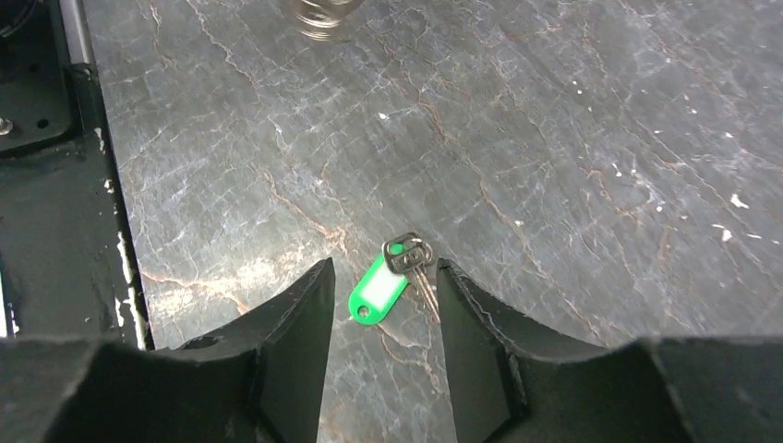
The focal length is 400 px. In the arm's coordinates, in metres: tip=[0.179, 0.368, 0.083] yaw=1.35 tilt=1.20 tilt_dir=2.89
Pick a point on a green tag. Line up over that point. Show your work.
Green tag: pixel (381, 285)
Where the gripper would land: (378, 293)
Offset right in the image ≈ 0.001 m
Offset up in the image ≈ 0.004 m
Image right, in the arm's axes = (cos(yaw), sin(yaw)) = (cos(1.35), sin(1.35)) = (0.219, 0.976)
Image up, in the arm's axes = (-sin(yaw), cos(yaw)) = (-0.976, 0.219)
Move = offset right · image right + offset up · image up = 0.001 · (0.219, 0.976) + 0.004 · (-0.976, 0.219) = (-0.004, 0.002) m
Target = tip + move = (0.179, 0.368) + (-0.004, 0.002) = (0.175, 0.370) m
Distance to move = √((-0.004)² + 0.002²) = 0.004 m
Already lined up (within 0.02 m)? 0.004 < 0.02, so yes
